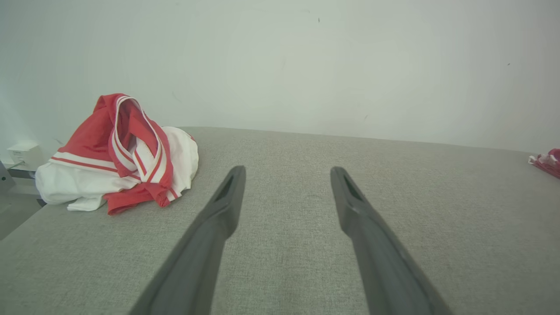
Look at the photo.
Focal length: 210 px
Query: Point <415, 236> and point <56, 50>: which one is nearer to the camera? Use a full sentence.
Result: In the comparison between point <415, 236> and point <56, 50>, the closer to the camera is point <415, 236>.
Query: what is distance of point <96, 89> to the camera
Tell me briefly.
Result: Point <96, 89> sits 62.7 cm from the camera.
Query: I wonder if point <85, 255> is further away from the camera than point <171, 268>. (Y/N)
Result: Y
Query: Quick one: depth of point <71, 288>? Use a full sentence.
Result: As far as I can tell, point <71, 288> is 17.9 cm from the camera.
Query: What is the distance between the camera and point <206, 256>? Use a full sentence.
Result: The distance from the camera to point <206, 256> comes out to 6.6 cm.
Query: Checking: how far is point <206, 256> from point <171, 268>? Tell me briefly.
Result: The distance of point <206, 256> from point <171, 268> is about 1.1 cm.
